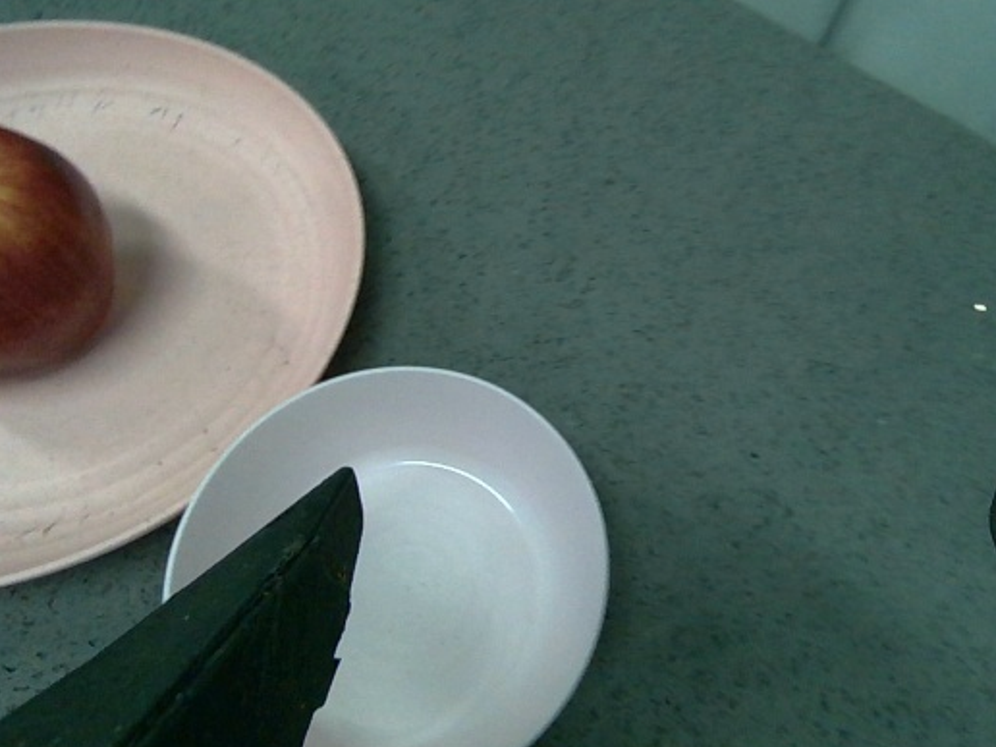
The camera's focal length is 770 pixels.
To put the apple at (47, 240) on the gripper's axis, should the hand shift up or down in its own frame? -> down
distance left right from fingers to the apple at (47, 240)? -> 7.1 in left
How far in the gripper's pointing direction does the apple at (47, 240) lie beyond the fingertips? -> about 5.5 in
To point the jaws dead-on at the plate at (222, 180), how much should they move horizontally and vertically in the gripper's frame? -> 6.6 in left, then 1.7 in down
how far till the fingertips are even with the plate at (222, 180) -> about 9.2 in
